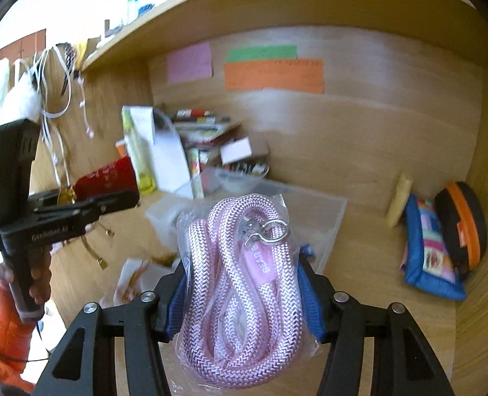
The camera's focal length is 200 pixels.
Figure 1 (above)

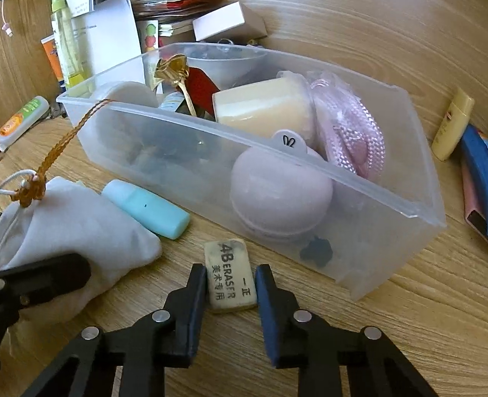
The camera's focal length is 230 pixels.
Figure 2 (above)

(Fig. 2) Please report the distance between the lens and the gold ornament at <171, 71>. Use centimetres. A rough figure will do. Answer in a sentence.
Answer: Measured from the camera, the gold ornament at <171, 71> is 16 cm away.
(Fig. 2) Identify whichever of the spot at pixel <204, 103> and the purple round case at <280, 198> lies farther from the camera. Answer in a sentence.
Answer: Depth comparison of the spot at pixel <204, 103> and the purple round case at <280, 198>: the farther is the spot at pixel <204, 103>.
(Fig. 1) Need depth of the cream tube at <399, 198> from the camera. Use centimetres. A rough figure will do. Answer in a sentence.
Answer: Seen from the camera, the cream tube at <399, 198> lies at a depth of 28 cm.
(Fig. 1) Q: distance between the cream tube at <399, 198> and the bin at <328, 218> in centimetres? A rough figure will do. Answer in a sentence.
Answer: A straight line from the cream tube at <399, 198> to the bin at <328, 218> would be 14 cm long.
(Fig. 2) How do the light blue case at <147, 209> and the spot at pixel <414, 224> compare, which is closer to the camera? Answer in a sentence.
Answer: Looking at the light blue case at <147, 209> and the spot at pixel <414, 224>, the camera sits closer to the spot at pixel <414, 224>.
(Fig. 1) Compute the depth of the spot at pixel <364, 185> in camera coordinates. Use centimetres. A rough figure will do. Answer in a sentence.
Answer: The spot at pixel <364, 185> has a depth from the camera of 35 cm.
